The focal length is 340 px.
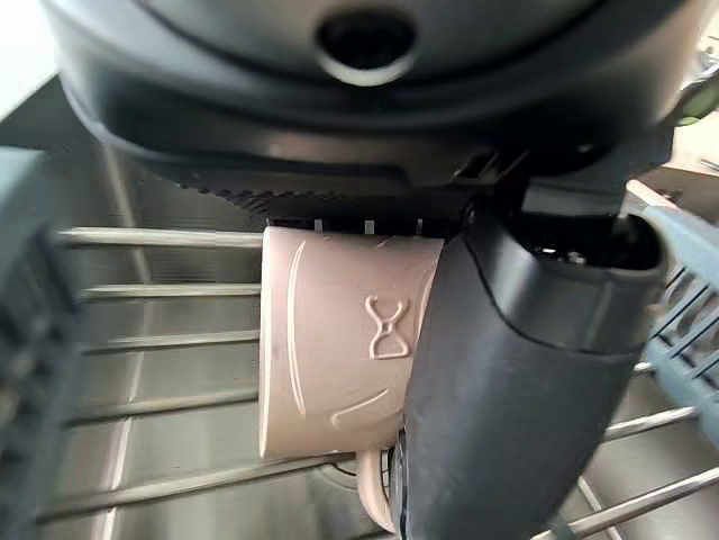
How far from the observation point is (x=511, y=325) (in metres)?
0.062

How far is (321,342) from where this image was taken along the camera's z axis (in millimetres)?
89

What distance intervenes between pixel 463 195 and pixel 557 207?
0.019m

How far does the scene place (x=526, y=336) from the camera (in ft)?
0.204

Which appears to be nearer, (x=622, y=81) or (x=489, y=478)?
(x=622, y=81)

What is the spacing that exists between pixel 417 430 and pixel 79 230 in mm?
125

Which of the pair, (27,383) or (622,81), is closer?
(622,81)

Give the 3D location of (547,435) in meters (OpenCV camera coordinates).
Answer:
(0.035, 0.031, 0.069)

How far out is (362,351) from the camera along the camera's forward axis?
0.295ft

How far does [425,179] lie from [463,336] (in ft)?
0.105

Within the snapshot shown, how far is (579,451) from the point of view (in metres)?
0.070

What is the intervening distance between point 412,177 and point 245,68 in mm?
30

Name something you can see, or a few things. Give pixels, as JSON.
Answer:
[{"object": "pale pink cup", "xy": [343, 339]}]

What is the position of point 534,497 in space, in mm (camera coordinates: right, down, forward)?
(35, 47, 75)

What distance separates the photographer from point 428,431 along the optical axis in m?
0.080

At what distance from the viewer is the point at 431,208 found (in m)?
0.081

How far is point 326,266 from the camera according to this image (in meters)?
0.090
